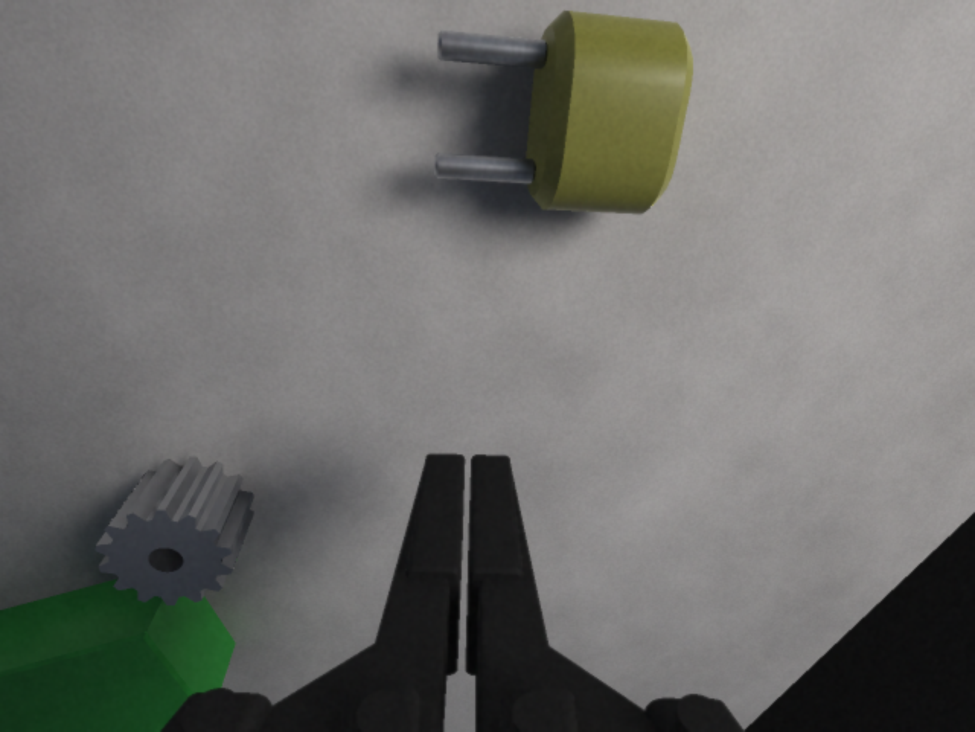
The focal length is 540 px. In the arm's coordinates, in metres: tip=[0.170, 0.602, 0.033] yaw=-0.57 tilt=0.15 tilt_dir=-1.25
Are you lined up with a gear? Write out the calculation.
Gear: pixel (180, 522)
Spot straight below the gripper: (452, 401)
Offset right in the image ≈ -0.059 m
Offset up in the image ≈ -0.016 m
Image right, in the arm's axes = (cos(yaw), sin(yaw)) = (cos(-0.57), sin(-0.57)) = (0.842, -0.540)
Image up, in the arm's axes = (-sin(yaw), cos(yaw)) = (0.540, 0.842)
Move = offset right * image right + offset up * image up = -0.059 * (0.842, -0.540) + (-0.016) * (0.540, 0.842) = (-0.058, 0.018) m
Goal = tip + move = (0.170, 0.602) + (-0.058, 0.018) = (0.112, 0.620) m
Length of the move = sqrt((-0.058)^2 + 0.018^2) = 0.061 m
Lined up (within 0.02 m)? 0.061 >= 0.02, so no
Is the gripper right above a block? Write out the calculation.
Block: pixel (105, 661)
Spot straight below the gripper: (452, 401)
Offset right in the image ≈ -0.080 m
Offset up in the image ≈ -0.051 m
Image right, in the arm's axes = (cos(yaw), sin(yaw)) = (cos(-0.57), sin(-0.57)) = (0.842, -0.540)
Image up, in the arm's axes = (-sin(yaw), cos(yaw)) = (0.540, 0.842)
Move = offset right * image right + offset up * image up = -0.080 * (0.842, -0.540) + (-0.051) * (0.540, 0.842) = (-0.095, 0.000) m
Goal = tip + move = (0.170, 0.602) + (-0.095, 0.000) = (0.075, 0.602) m
Length of the move = sqrt((-0.095)^2 + 0.000^2) = 0.095 m
Lined up (within 0.02 m)? 0.095 >= 0.02, so no
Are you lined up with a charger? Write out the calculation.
Charger: pixel (587, 110)
Spot straight below the gripper: (452, 401)
Offset right in the image ≈ 0.020 m
Offset up in the image ≈ 0.065 m
Image right, in the arm's axes = (cos(yaw), sin(yaw)) = (cos(-0.57), sin(-0.57)) = (0.842, -0.540)
Image up, in the arm's axes = (-sin(yaw), cos(yaw)) = (0.540, 0.842)
Move = offset right * image right + offset up * image up = 0.020 * (0.842, -0.540) + 0.065 * (0.540, 0.842) = (0.052, 0.044) m
Goal = tip + move = (0.170, 0.602) + (0.052, 0.044) = (0.222, 0.646) m
Length of the move = sqrt(0.052^2 + 0.044^2) = 0.068 m
Lined up (within 0.02 m)? 0.068 >= 0.02, so no
